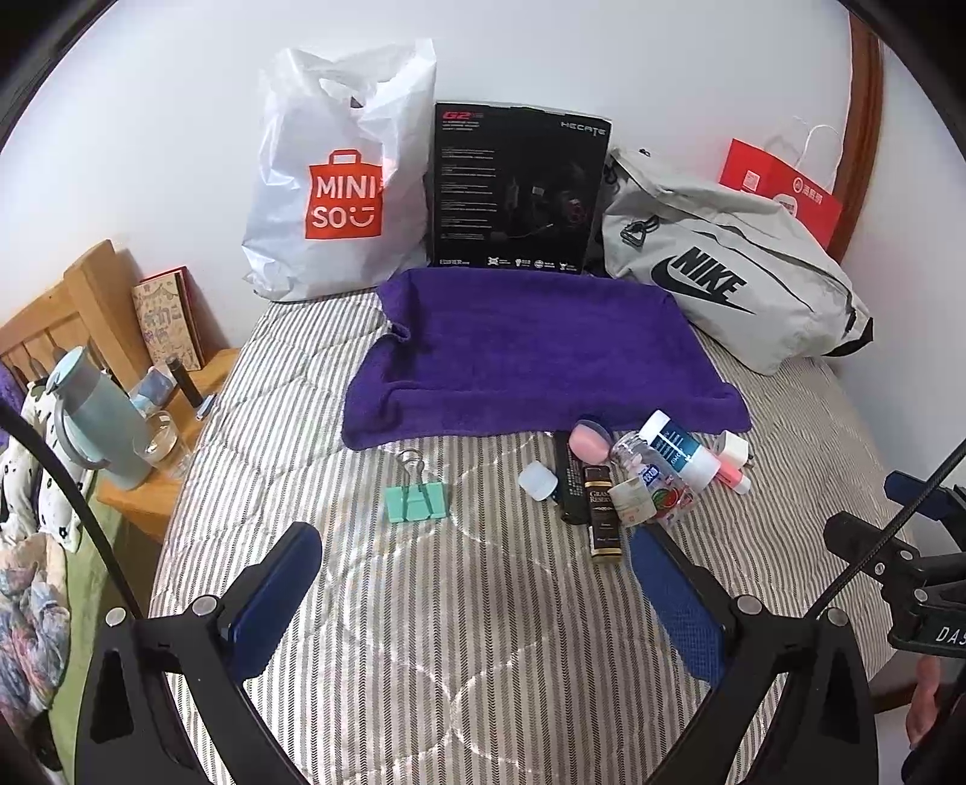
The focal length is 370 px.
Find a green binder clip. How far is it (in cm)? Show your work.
Position in the image: (424, 500)
Opposite edges: (385, 489), (441, 482)
Size in the image = sqrt((441 - 385)^2 + (489 - 482)^2) = 56 px
Actual size: about 4.0 cm
Distance from the camera = focal length * actual size / size in the image = 370 * 4.0 / 56 = 26.4 cm
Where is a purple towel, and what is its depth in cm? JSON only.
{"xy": [484, 352], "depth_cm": 36.4}
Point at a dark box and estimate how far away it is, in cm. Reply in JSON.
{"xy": [514, 173], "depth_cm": 37.1}
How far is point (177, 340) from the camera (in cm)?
54.8
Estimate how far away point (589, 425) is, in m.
0.287
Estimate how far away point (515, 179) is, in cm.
37.7
